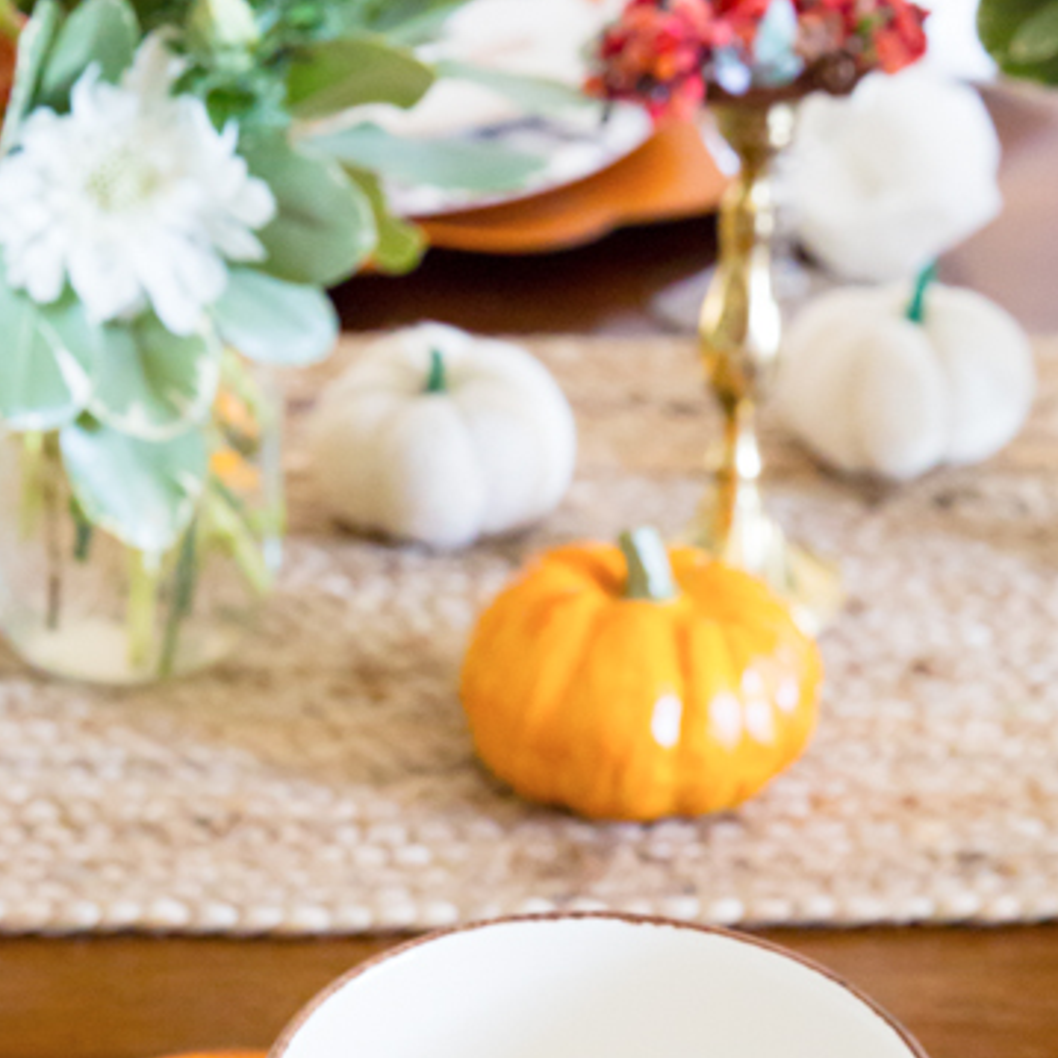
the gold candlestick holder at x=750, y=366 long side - 158 millimetres
